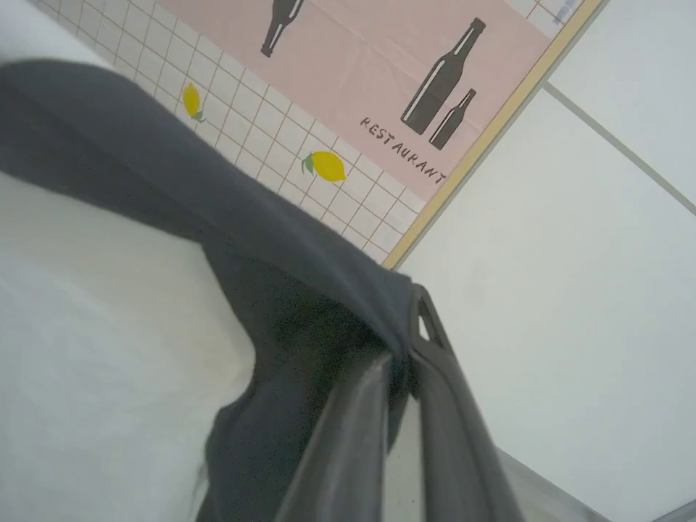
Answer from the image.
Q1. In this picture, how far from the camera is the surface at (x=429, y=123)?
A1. 543 millimetres

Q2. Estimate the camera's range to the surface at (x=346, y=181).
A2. 620 millimetres

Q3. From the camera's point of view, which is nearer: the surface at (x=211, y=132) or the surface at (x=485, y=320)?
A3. the surface at (x=211, y=132)

